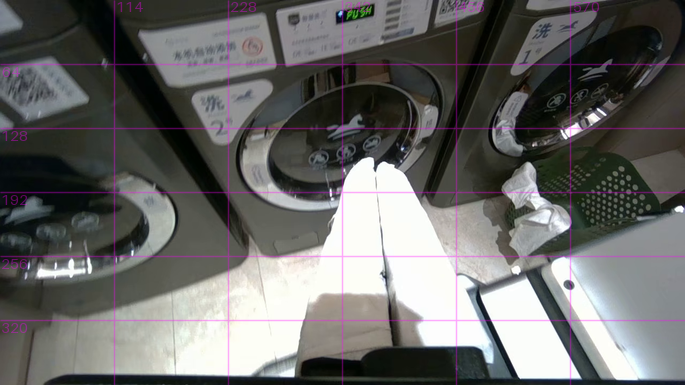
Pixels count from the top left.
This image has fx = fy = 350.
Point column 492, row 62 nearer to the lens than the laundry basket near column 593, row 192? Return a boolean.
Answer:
True
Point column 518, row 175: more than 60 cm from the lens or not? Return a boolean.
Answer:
True
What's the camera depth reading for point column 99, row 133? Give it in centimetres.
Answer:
By my estimate, point column 99, row 133 is 64.8 cm from the camera.
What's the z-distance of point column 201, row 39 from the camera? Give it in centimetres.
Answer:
The camera is separated from point column 201, row 39 by 55.3 cm.
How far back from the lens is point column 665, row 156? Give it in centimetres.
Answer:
In camera coordinates, point column 665, row 156 has a depth of 162.1 cm.
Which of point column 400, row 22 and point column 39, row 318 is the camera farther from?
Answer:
Between point column 400, row 22 and point column 39, row 318, the greater distance from the camera belongs to point column 39, row 318.
